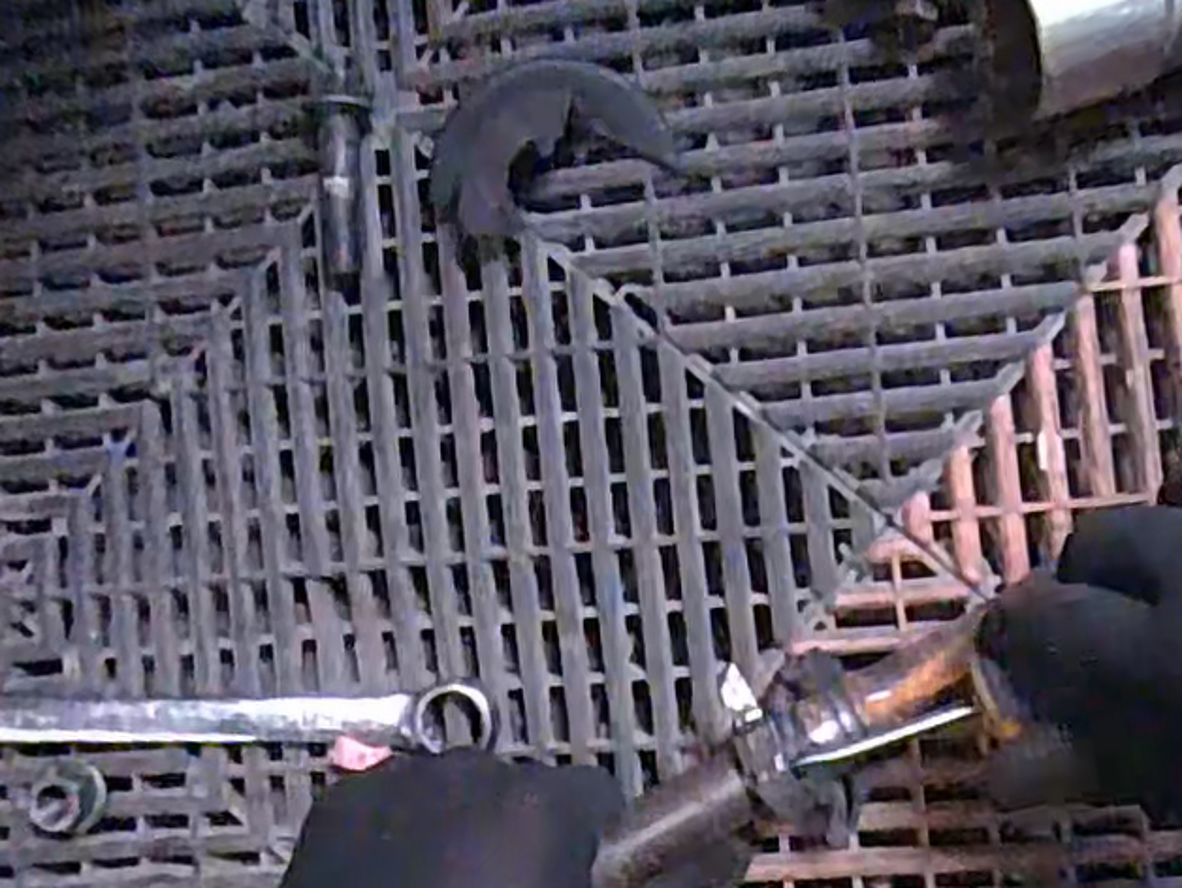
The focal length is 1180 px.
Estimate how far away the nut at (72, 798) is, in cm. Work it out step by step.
Edges: (28, 798), (108, 798)
True span ~ 2.5 cm
Span in the image = 108 - 28 = 80 px
Distance from the camera = focal length * true span / span in the image = 1180 * 2.5 / 80 = 36.9 cm
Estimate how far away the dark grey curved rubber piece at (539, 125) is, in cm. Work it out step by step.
Edges: (428, 198), (658, 109)
True span ~ 7.5 cm
Span in the image = sqrt((658 - 428)**2 + (198 - 109)**2) = 247 px
Distance from the camera = focal length * true span / span in the image = 1180 * 7.5 / 247 = 35.8 cm
